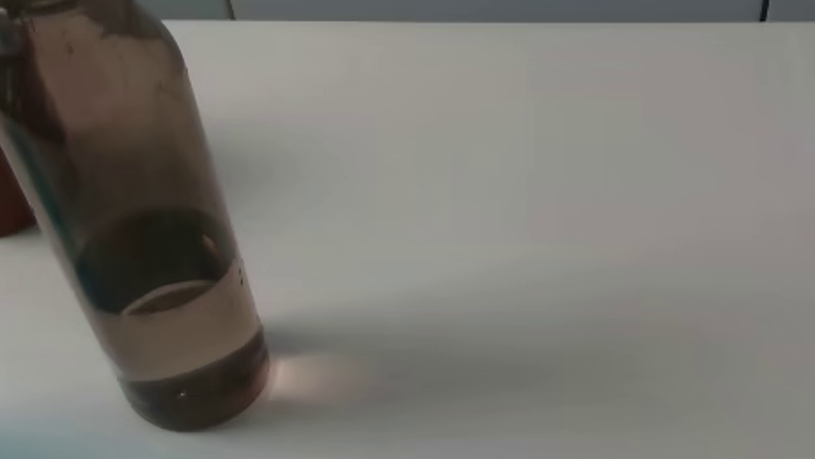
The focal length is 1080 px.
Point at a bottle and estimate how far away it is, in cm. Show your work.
Location: (117, 174)
Edge pixels: (26, 200), (199, 113)
Size in the image = √((199 − 26)² + (200 − 113)²) = 194 px
True size ≈ 6.3 cm
Depth = focal length × true size ÷ size in the image = 1080 × 6.3 ÷ 194 = 35.1 cm
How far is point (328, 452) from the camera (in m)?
0.45
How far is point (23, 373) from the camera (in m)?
0.48
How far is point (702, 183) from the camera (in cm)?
55.7
